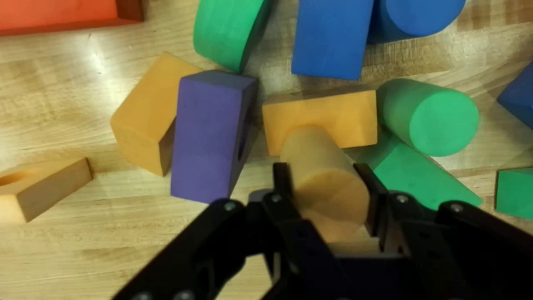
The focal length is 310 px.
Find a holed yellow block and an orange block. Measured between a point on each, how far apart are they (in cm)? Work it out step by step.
Holed yellow block: pixel (339, 111), depth ≈ 20.1 cm
Orange block: pixel (143, 118), depth ≈ 21.2 cm
Offset in the image plane ≈ 13.3 cm
Depth offset = 21.2 − 20.1 = 1.1 cm
Straight-line distance = √(offset in the image plane² + depth offset²) = √(13.3² + 1.1²) = 13.3 cm
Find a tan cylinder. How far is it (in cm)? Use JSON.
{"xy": [332, 197], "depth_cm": 14.1}
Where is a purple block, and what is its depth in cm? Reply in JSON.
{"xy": [217, 95], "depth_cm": 16.8}
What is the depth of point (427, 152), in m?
0.17
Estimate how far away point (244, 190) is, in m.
0.27
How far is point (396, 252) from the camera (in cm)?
10.5
